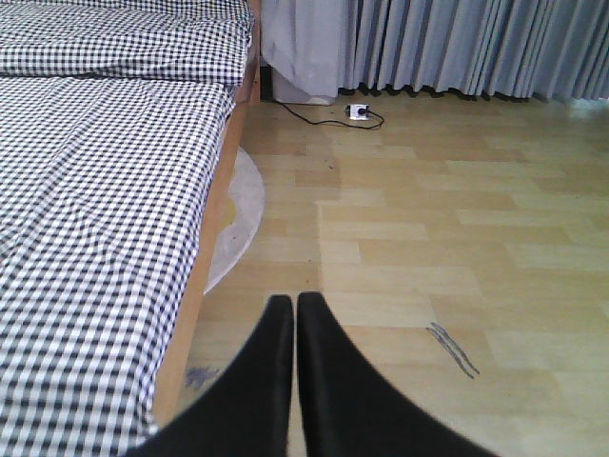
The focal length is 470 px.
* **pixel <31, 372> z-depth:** 59 centimeters
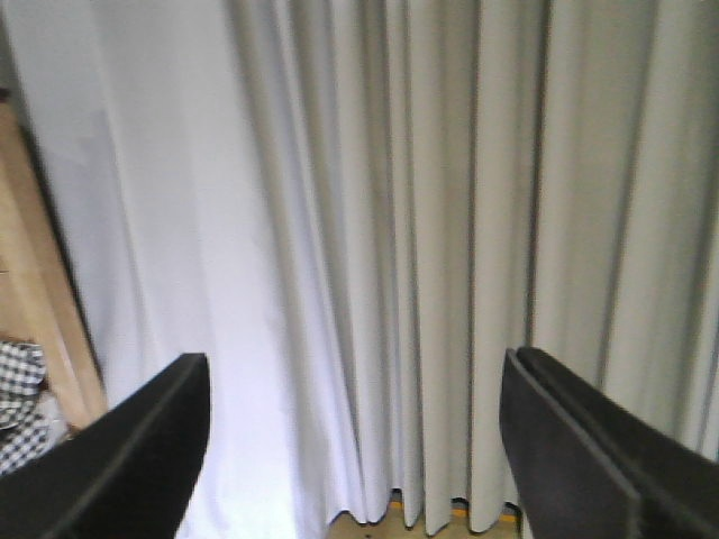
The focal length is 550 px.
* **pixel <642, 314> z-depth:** 104 centimeters
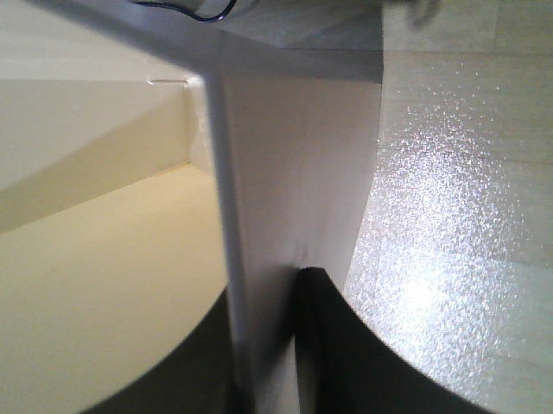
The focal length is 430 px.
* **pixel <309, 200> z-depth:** 13 centimeters
